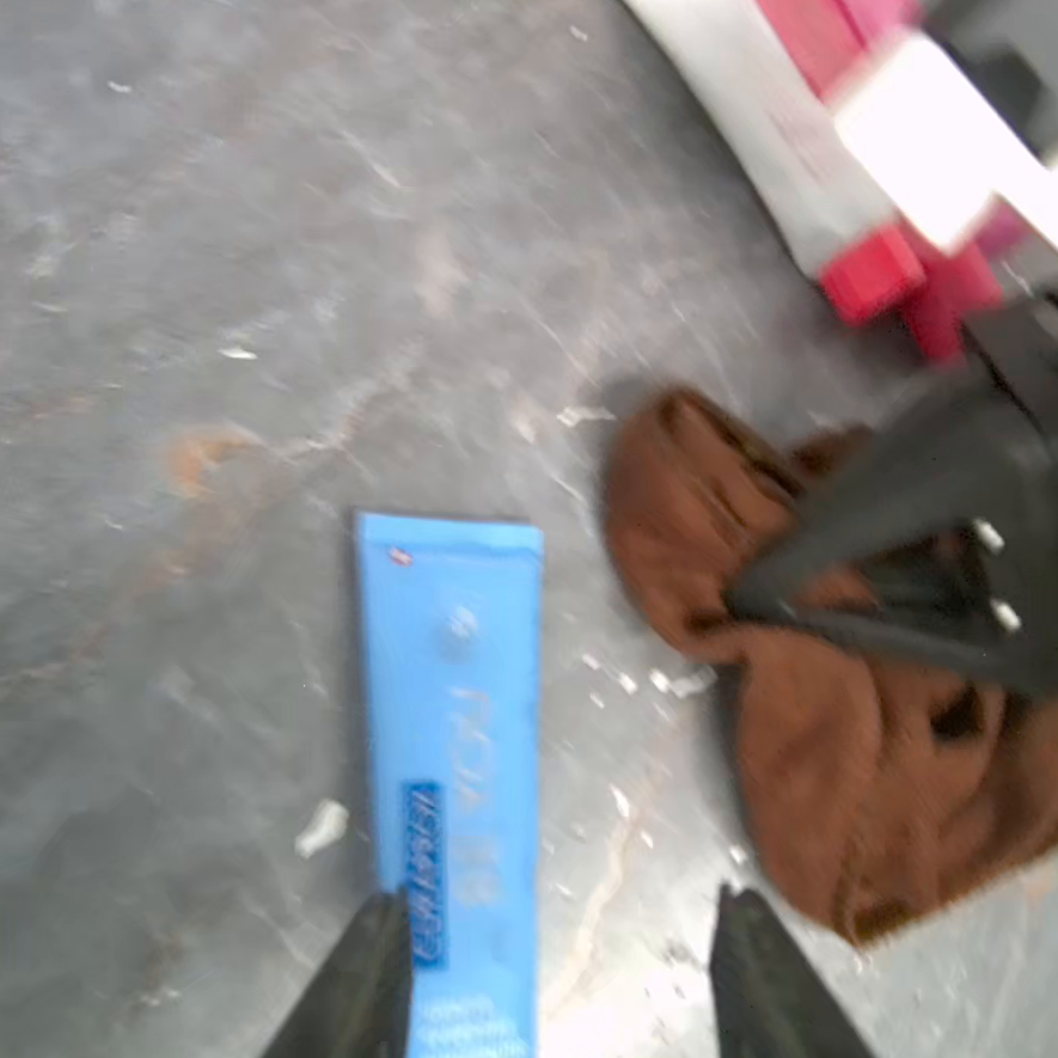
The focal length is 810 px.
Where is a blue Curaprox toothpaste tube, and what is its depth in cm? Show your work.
Pixel: (451, 579)
Edge pixels: (377, 846), (537, 846)
Apparent span = 537 - 377 = 160 px
Physical span ≈ 3.4 cm
Distance = focal length · physical span / apparent span = 810 · 3.4 / 160 = 17.2 cm
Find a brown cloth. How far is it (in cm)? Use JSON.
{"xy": [913, 778], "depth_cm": 20.1}
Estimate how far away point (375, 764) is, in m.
0.174
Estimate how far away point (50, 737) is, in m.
0.163
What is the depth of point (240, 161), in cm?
20.9
